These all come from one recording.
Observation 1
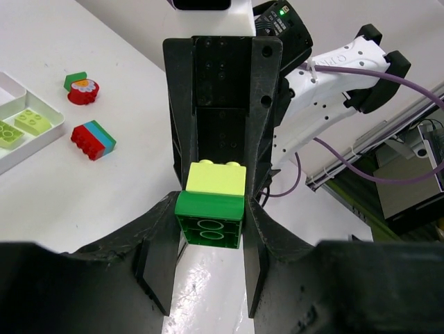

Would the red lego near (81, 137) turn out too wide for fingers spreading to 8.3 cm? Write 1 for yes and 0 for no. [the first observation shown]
0
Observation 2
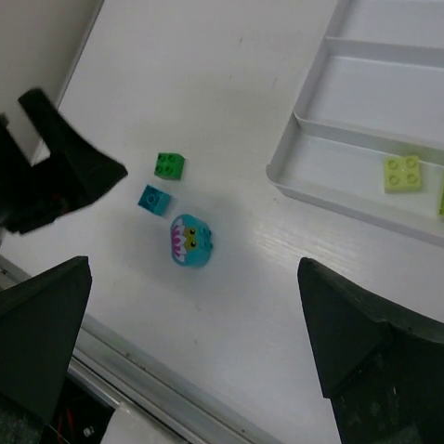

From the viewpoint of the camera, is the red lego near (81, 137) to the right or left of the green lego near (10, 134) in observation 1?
Right
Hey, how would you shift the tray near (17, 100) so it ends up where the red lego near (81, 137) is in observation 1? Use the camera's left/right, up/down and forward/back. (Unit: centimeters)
Right by 9.6 cm / down by 6.0 cm / forward by 3.3 cm
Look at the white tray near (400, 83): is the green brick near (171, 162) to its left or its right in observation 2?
Left
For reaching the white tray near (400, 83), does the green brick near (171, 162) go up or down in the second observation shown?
Up
